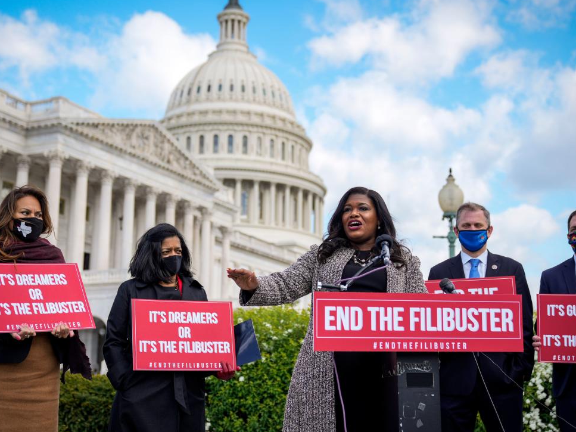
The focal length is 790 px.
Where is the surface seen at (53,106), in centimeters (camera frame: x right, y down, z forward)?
(-1348, -626, 4512)

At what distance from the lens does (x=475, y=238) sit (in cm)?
699

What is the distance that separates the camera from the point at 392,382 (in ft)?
16.7

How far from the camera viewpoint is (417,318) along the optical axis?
204 inches

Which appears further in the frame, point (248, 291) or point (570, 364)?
point (570, 364)

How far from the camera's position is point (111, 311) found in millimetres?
6435

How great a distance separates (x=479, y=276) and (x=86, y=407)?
642 cm

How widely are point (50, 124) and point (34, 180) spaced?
5.49m

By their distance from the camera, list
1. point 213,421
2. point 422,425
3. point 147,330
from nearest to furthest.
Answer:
point 422,425 → point 147,330 → point 213,421

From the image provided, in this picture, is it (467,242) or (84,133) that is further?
(84,133)

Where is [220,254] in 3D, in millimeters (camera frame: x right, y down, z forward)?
(-5596, 3141, 64836)

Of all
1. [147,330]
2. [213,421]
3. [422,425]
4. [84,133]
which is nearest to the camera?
[422,425]

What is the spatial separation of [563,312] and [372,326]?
90.8 inches

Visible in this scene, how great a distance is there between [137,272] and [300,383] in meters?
1.81

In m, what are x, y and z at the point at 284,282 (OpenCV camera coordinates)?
(-0.03, 0.50, 5.86)

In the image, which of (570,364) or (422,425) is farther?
(570,364)

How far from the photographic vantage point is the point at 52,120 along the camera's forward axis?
43909mm

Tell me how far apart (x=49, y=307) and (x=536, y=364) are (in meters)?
6.87

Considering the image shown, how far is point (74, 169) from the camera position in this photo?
153 ft

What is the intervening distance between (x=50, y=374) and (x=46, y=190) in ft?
136

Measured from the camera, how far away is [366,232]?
230 inches

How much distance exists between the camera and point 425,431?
486 cm

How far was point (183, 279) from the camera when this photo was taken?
670 cm
